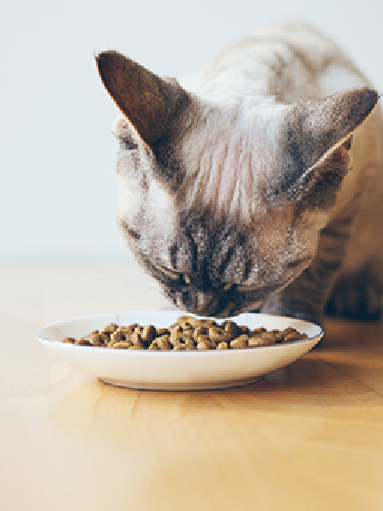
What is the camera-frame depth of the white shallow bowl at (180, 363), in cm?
39.3
